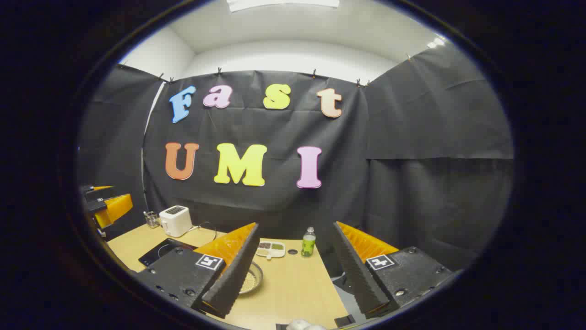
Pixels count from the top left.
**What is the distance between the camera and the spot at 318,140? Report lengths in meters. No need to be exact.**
0.99 m.

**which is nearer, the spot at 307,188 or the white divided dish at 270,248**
The white divided dish at 270,248.

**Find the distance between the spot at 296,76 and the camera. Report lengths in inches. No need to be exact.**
39 in.

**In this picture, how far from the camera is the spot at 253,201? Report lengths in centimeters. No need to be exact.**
95 cm.

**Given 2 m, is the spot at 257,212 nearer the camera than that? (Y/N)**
Y.

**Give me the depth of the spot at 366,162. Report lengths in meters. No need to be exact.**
0.99 m.

